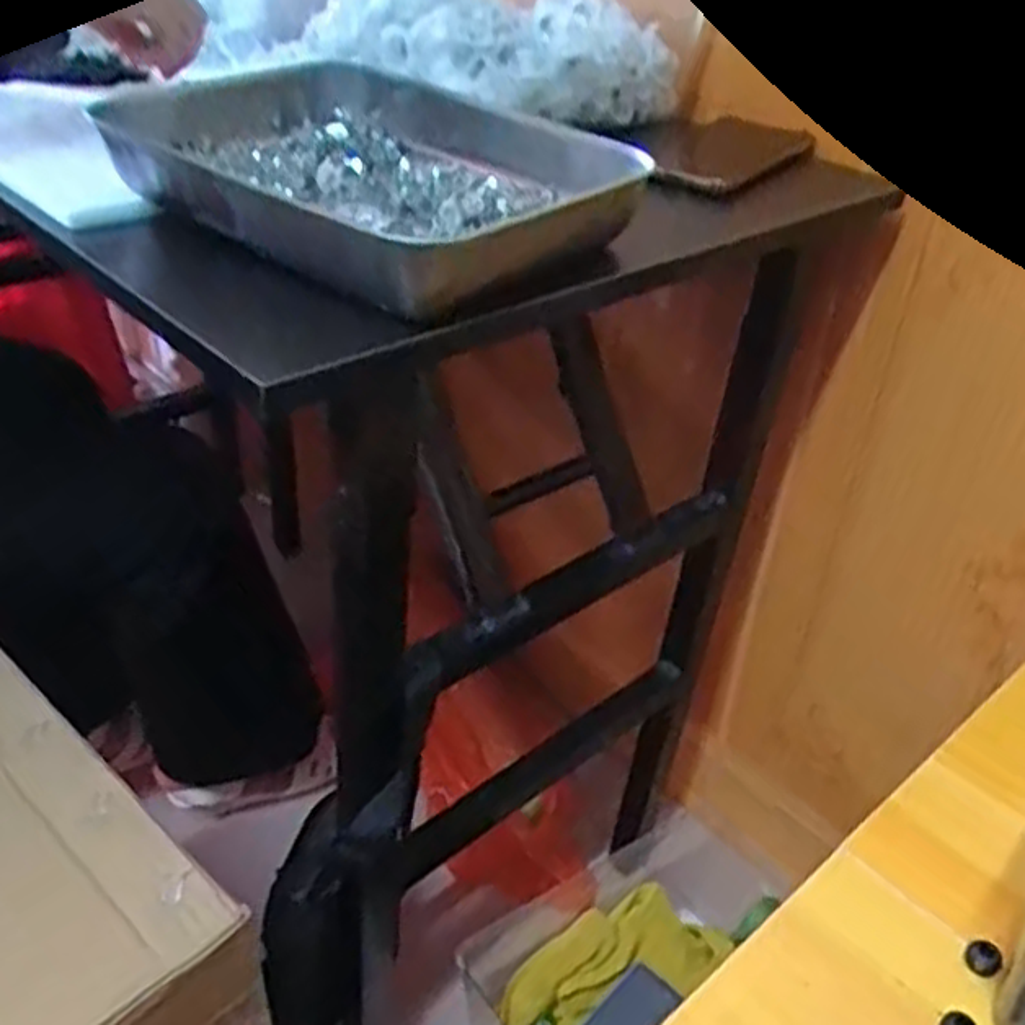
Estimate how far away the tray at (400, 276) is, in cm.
55.5
